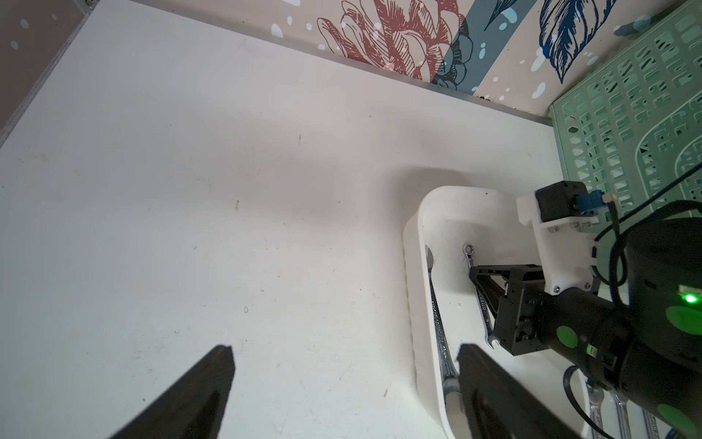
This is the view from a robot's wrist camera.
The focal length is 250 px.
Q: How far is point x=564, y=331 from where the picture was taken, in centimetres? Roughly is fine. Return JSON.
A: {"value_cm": 20}
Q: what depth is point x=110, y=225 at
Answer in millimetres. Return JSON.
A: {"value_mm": 259}
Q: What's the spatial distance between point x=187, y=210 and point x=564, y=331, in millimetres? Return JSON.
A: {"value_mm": 378}
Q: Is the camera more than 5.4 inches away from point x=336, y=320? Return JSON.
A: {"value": true}
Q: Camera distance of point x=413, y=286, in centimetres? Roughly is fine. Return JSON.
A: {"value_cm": 28}
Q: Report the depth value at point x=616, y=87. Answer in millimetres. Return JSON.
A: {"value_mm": 382}
